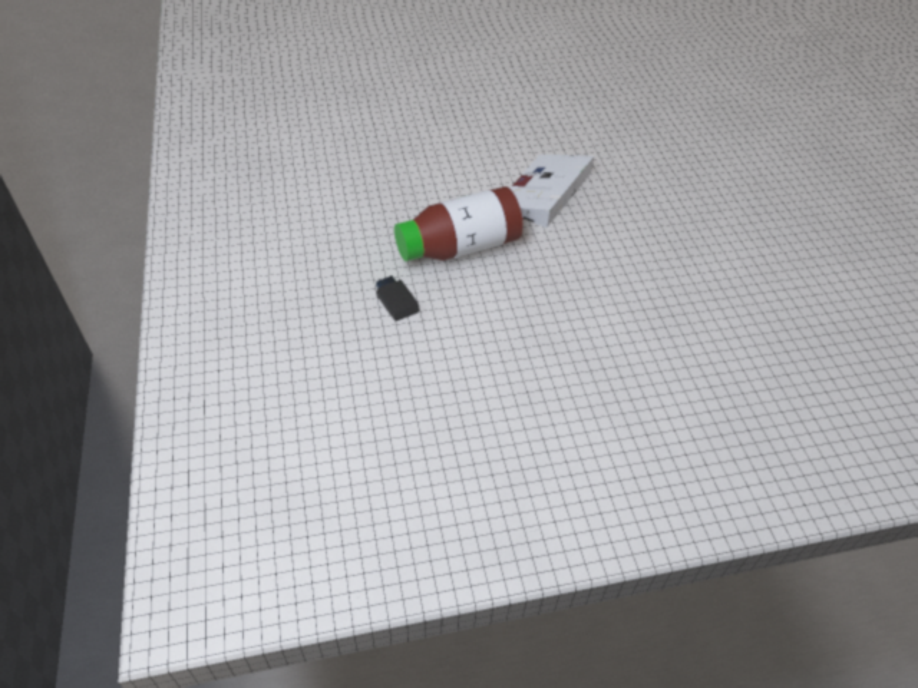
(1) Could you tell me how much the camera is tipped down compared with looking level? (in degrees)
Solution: 50
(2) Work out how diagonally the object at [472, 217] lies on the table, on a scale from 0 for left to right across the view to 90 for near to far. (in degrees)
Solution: 24
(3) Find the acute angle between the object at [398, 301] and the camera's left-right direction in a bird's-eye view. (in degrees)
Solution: 60
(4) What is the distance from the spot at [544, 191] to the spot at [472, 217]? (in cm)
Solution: 10
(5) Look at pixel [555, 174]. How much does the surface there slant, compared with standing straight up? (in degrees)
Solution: 69
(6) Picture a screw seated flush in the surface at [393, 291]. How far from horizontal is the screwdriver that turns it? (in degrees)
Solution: 89
